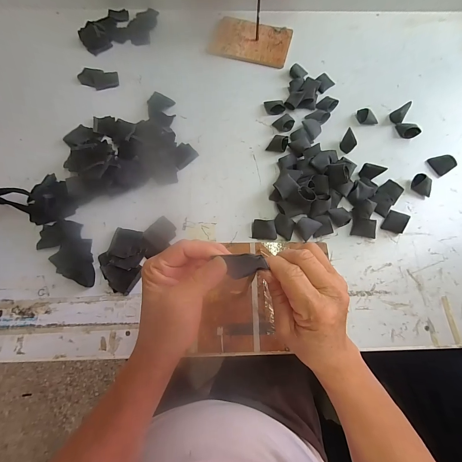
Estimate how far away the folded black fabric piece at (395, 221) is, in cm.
46.9
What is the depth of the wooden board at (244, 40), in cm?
63.5
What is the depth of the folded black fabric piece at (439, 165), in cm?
51.3
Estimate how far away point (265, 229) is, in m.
0.45
